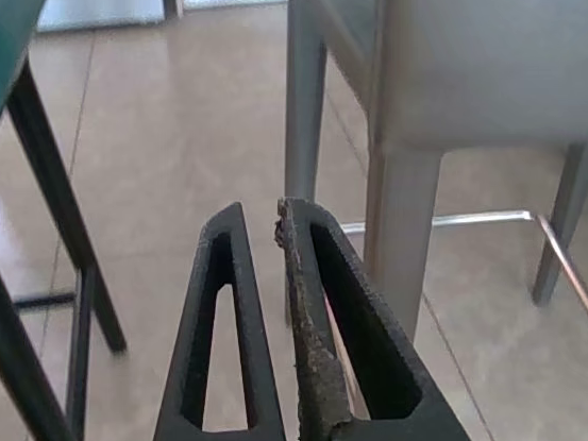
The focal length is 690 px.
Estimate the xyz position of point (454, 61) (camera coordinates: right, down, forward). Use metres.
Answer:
(0.091, -0.091, 0.407)

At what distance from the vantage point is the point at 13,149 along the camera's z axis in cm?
150.4

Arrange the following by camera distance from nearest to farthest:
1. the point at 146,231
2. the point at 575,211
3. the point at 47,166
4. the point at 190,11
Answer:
the point at 47,166, the point at 575,211, the point at 146,231, the point at 190,11

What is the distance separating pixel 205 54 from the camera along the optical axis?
6.309 feet

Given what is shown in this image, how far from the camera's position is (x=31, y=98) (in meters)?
0.72

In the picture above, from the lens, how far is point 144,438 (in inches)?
35.09

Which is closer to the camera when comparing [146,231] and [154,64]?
[146,231]

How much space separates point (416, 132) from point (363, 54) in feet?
0.24

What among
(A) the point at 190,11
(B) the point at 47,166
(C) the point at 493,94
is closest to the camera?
(C) the point at 493,94

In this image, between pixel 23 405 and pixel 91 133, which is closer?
pixel 23 405

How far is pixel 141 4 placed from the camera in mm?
2095

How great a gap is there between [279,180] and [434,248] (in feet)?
1.16

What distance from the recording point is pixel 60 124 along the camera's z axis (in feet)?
5.26

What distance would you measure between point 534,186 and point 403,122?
1.05m

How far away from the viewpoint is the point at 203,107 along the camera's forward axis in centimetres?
166.6

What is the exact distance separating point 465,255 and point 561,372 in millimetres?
276

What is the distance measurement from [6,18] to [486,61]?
33.0cm

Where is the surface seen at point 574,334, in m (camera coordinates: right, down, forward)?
(0.413, 0.170, 1.056)

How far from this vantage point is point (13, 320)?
1.731ft

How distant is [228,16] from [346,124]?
0.77 m

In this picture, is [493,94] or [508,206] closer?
[493,94]

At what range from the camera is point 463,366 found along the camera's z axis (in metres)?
1.00

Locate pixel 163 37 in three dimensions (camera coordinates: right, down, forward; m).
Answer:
(-0.394, -0.547, 2.032)
